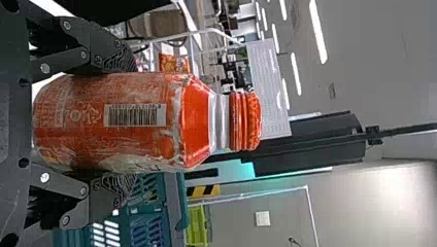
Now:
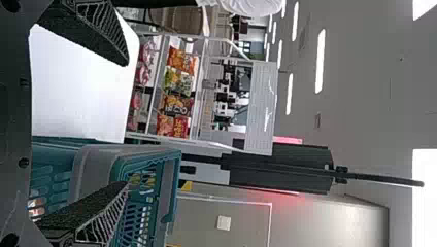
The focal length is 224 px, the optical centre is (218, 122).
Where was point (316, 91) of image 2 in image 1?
[322, 61]
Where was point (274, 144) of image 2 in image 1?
[292, 123]
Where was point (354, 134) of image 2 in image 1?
[374, 93]
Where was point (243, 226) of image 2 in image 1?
[283, 217]
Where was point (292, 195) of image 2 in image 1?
[324, 172]
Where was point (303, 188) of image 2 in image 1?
[335, 160]
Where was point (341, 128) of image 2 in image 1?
[359, 90]
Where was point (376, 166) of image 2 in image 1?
[409, 119]
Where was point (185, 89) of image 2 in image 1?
hidden
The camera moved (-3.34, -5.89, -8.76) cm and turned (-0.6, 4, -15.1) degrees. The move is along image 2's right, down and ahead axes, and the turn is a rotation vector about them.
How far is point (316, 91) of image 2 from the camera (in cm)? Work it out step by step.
In image 1: (322, 61)
Lens distortion: small
Corrected for the turn = (322, 61) rotated by (0.6, -4, 15.1) degrees = (316, 87)
Parallax in y = 87 − 91 = -4 px, too small to triangulate
Depth by eye ≈ 437.1 cm
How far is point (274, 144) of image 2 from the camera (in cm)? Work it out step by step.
In image 1: (292, 123)
Lens distortion: small
Corrected for the turn = (292, 123) rotated by (0.6, -4, 15.1) degrees = (273, 138)
Parallax in y = 138 − 144 = -6 px, too small to triangulate
Depth by eye ≈ 164.9 cm
